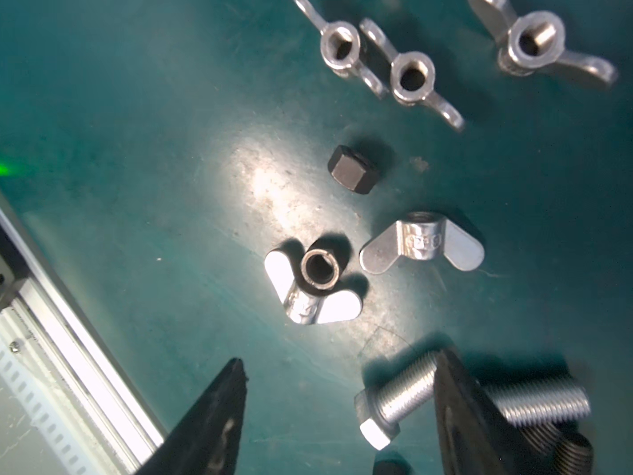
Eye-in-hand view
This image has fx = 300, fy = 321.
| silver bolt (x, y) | [401, 392] |
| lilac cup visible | no |
